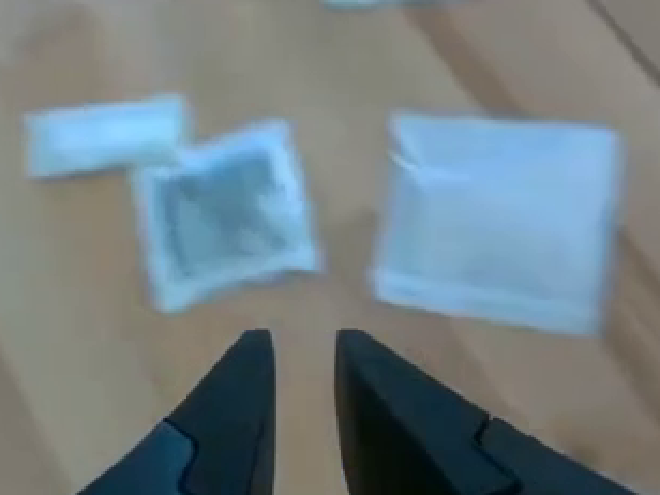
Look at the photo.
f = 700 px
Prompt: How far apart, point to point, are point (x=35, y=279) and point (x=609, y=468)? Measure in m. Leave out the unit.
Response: 0.189

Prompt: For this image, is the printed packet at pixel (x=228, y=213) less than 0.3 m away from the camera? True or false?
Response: true

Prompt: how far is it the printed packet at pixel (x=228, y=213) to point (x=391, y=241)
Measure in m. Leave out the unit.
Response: 0.053

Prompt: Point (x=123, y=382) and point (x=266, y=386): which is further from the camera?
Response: point (x=123, y=382)

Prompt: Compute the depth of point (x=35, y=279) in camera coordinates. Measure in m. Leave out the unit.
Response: 0.236

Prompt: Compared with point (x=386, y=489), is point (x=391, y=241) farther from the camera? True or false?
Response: true

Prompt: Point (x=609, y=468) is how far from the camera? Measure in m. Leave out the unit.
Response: 0.199

